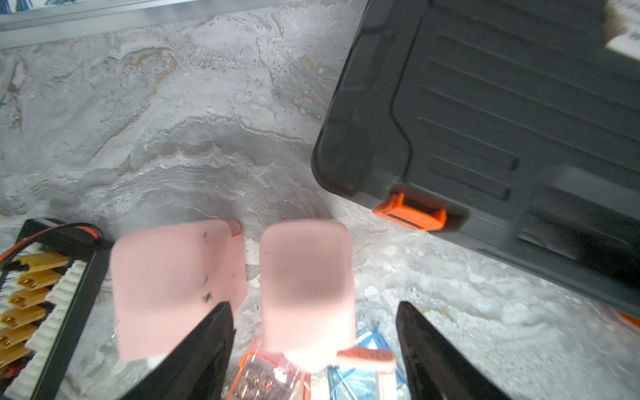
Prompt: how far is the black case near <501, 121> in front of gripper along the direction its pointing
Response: 2.7 inches

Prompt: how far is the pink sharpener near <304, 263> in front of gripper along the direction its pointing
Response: 1.2 inches

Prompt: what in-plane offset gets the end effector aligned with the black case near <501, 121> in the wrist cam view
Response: right 4.2 inches and up 2.5 inches

